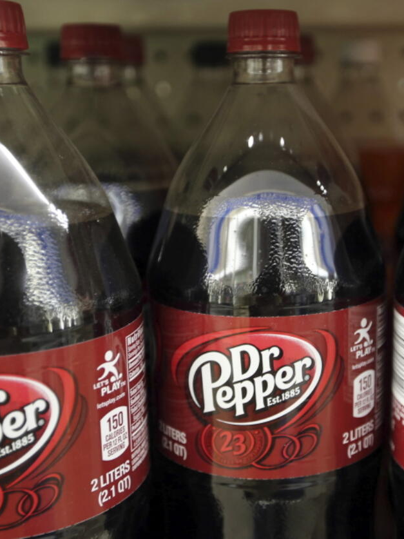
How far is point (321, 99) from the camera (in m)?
0.406
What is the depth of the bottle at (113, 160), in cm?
35.3
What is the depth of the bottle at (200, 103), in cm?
41.6
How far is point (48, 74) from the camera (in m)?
0.408
